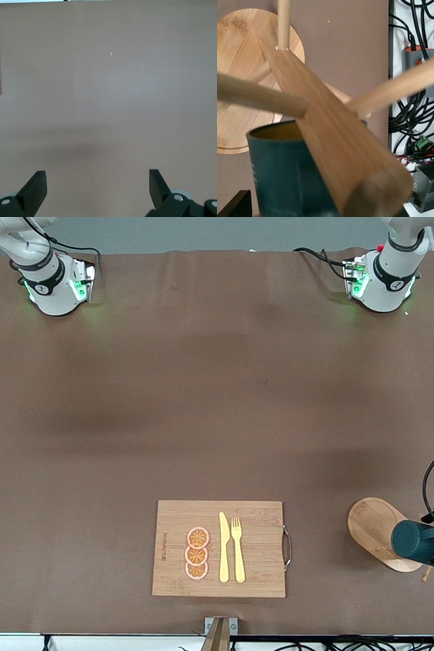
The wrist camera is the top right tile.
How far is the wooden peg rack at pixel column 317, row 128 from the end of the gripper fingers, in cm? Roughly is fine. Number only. 10
